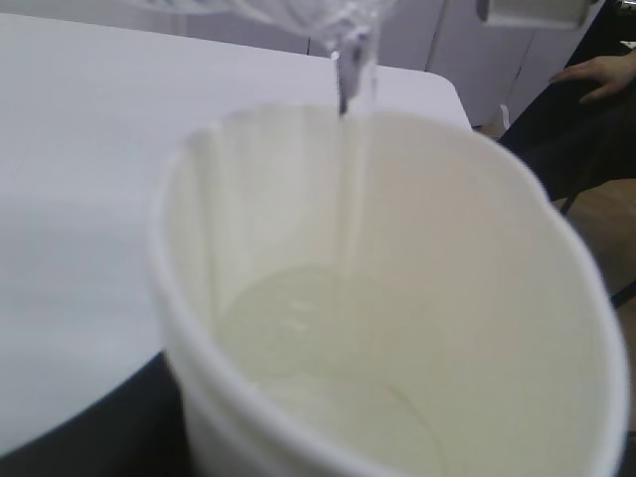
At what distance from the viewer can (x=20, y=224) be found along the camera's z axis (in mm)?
273

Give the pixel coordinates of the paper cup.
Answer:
(398, 291)

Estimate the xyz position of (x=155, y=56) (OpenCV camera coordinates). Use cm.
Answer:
(-15.4, -15.8, 46.7)

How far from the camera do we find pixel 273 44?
116.7 cm

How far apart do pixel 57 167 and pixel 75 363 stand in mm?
155

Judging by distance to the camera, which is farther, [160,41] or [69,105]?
[160,41]

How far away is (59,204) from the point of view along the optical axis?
289 mm

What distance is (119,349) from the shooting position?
21.9 cm

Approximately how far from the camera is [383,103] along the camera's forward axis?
454 mm

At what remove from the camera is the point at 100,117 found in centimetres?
37.0

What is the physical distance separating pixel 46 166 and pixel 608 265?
143.0cm

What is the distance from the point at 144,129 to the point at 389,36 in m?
0.963

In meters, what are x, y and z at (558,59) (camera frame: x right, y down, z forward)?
(0.617, -0.418, 1.265)

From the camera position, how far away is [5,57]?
423 millimetres

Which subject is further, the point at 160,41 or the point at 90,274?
the point at 160,41

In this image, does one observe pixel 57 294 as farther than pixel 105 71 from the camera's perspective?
No

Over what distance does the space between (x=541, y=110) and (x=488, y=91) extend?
12.19 inches

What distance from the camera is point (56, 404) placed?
19.6cm
